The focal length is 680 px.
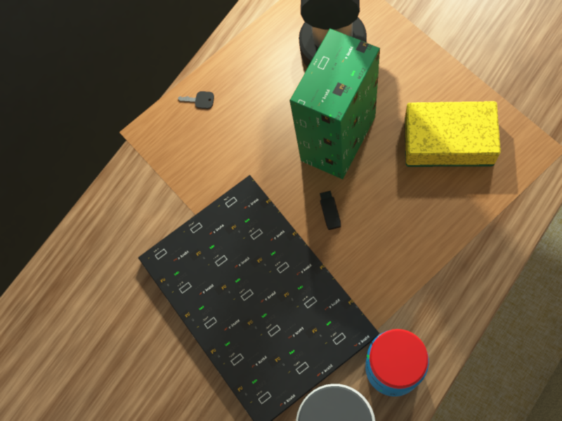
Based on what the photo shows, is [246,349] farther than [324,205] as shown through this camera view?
No

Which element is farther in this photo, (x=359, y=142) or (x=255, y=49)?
(x=255, y=49)

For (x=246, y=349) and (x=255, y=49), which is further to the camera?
(x=255, y=49)

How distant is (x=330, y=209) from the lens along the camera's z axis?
2.701 feet

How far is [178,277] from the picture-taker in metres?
0.803

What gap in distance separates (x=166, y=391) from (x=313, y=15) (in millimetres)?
464

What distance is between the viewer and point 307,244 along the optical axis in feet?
2.689

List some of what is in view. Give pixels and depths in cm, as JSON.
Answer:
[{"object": "box", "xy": [336, 102], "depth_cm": 69.6}, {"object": "sponge", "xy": [452, 134], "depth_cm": 80.4}, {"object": "book", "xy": [257, 300], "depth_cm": 78.5}, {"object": "plug", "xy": [329, 210], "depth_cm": 82.3}]

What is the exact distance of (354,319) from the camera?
2.515 ft

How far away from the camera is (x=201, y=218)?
82.5 cm

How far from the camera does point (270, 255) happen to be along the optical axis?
801 mm

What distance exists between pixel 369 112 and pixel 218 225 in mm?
228

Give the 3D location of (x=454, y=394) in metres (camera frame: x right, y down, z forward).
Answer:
(0.406, 0.431, 1.577)

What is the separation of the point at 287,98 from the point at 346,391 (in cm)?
40.8

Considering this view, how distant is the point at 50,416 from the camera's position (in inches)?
30.87

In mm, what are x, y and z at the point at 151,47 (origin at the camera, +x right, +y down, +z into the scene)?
(-255, -321, 1327)

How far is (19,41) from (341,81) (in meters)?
0.569

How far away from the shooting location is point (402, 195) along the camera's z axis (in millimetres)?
828
